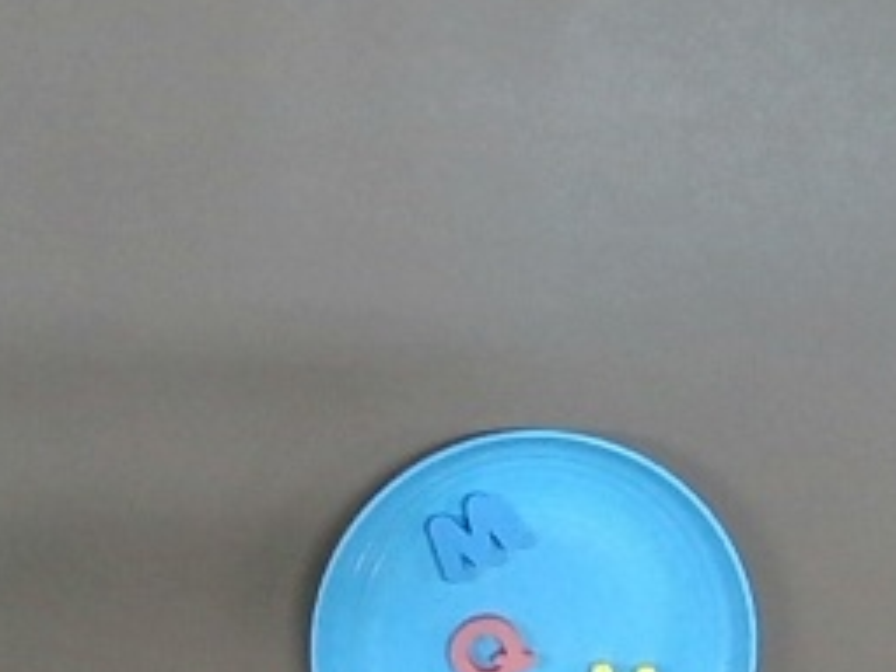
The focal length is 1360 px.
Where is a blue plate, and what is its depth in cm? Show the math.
Position in the image: (537, 631)
Opposite edges: (313, 647), (757, 647)
Size in pixels = 757 - 313 = 444 px
Real size ≈ 19.7 cm
Distance from the camera = focal length * real size / size in pixels = 1360 * 19.7 / 444 = 60.3 cm
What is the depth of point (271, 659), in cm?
61.5
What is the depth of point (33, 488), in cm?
60.4
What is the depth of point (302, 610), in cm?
61.4
